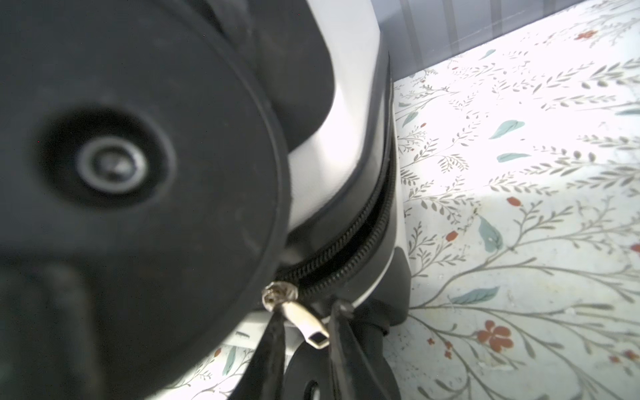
The metal zipper slider at (312, 327) — depth? In inches, please. Leave out the unit.
3.5

how much do we shift the wrist sideways to center the fingers on the metal zipper slider at (312, 327)
In inches, please. Leave out the unit. Use signs: + is right.
0.1

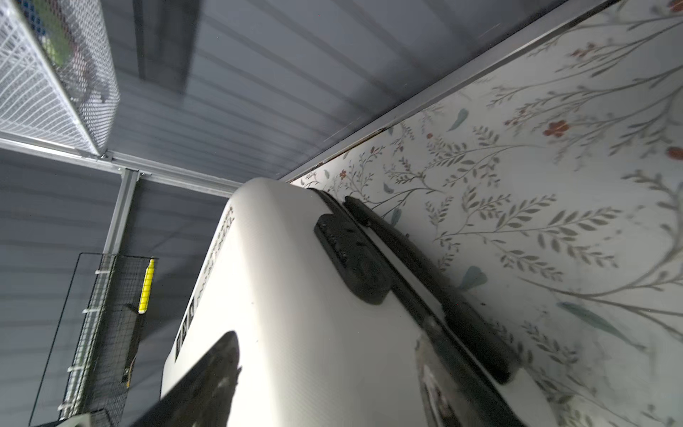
The luggage at (371, 312) — depth? In inches, please. Leave out the unit.
5.7

how much do we shift the wrist sideways to center the fingers on the luggage at (371, 312)
In inches, please. Leave out the unit. Use signs: + is right.
1.1

